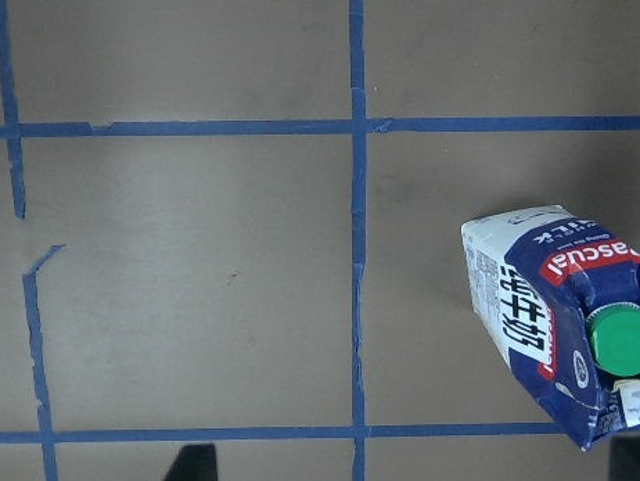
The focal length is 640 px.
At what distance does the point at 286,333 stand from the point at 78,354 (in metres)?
0.158

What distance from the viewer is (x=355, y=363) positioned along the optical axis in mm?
497

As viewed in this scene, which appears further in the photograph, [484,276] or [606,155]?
[606,155]

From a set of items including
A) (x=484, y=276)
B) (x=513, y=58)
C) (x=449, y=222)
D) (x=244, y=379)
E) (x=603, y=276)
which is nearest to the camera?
(x=603, y=276)

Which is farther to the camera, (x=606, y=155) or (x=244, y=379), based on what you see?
(x=244, y=379)

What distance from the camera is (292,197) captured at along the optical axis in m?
0.469

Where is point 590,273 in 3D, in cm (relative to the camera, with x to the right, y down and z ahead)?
(12.9, 1.6, 30.0)

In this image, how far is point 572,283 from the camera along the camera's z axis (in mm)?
302

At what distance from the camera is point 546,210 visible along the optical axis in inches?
17.38

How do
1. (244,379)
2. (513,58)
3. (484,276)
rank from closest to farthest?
(484,276)
(513,58)
(244,379)

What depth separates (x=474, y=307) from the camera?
0.472 m

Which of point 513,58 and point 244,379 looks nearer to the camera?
point 513,58

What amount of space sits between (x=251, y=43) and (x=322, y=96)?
60 millimetres

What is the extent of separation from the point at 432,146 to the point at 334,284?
125 millimetres

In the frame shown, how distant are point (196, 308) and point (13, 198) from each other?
15.2 centimetres

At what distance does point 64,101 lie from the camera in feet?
1.511

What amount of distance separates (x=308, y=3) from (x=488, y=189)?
18.2 cm

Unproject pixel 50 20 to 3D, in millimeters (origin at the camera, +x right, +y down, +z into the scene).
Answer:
(-184, -151, 448)

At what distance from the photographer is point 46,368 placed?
50.7cm

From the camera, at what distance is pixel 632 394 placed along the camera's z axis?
29.2 centimetres

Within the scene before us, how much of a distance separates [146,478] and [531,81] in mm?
423

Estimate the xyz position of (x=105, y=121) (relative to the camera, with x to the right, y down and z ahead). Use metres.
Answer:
(-0.150, -0.084, 0.462)

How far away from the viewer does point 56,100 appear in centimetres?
46.1
